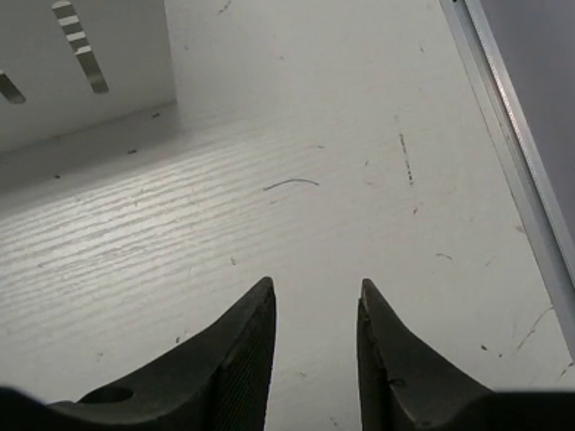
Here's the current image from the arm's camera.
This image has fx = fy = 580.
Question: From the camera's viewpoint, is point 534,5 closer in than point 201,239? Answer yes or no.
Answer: No

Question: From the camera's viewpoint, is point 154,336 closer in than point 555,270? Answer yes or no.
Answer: Yes

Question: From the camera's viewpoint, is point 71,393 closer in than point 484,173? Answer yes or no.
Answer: Yes

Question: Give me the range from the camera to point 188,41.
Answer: 307 mm

